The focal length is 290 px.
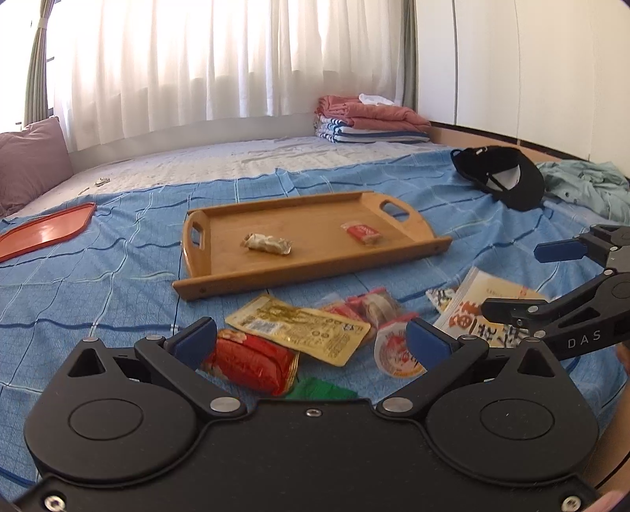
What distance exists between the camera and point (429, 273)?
36.6cm

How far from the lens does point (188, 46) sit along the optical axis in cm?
123.7

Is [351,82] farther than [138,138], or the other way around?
[351,82]

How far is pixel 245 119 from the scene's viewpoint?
61.27 inches

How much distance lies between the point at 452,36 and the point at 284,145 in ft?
3.573

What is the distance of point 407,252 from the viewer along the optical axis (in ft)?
1.267

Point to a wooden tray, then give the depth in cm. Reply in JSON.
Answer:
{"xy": [315, 266], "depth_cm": 34.8}

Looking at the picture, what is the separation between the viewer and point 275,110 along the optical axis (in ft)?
5.088

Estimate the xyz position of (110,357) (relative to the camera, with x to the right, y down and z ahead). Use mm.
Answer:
(-63, 34, 70)

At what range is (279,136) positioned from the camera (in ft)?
5.489

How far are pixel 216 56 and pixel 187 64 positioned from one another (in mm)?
170

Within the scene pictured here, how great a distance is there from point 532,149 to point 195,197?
1279 millimetres

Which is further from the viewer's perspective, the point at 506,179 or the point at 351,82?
the point at 351,82

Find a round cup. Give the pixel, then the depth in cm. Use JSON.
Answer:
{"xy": [396, 353], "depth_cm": 22.3}

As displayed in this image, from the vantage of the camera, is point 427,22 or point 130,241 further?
point 427,22

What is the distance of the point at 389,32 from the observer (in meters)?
1.530

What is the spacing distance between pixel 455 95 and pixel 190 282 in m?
1.537

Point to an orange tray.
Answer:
[43,230]

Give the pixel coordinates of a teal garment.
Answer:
[587,189]

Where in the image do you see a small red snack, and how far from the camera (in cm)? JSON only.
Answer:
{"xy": [362, 232], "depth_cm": 43.8}

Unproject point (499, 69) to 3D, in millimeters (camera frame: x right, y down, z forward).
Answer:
(840, -815, 952)

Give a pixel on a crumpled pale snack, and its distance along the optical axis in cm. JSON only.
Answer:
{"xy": [266, 244], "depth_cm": 39.9}

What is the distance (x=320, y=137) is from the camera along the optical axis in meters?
1.629
